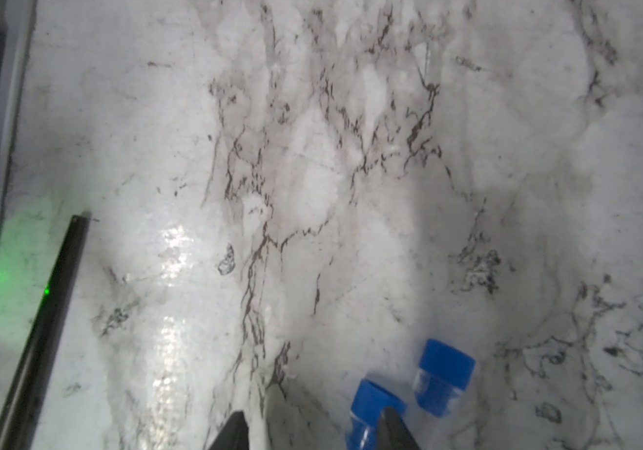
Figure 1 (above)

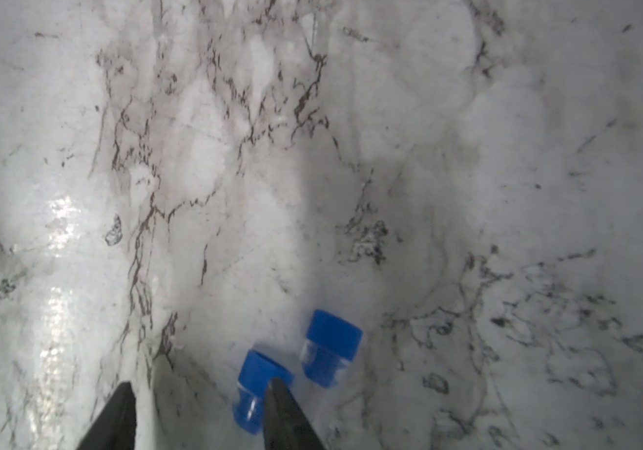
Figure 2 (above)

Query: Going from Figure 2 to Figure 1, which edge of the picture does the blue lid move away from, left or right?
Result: left
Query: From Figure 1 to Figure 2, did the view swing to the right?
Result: yes
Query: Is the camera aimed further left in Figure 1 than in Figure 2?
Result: yes
